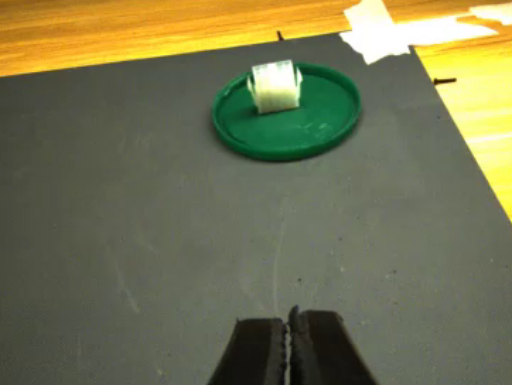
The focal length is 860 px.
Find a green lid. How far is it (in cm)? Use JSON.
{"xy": [310, 129], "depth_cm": 43.4}
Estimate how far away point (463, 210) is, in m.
0.38
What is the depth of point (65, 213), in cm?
39.7
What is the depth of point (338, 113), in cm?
44.2
